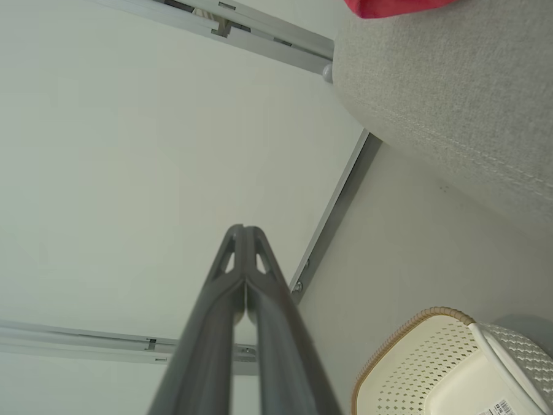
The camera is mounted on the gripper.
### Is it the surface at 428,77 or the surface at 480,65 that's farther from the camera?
The surface at 428,77

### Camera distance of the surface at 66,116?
About 24.5 inches

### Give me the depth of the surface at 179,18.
About 23.4 inches

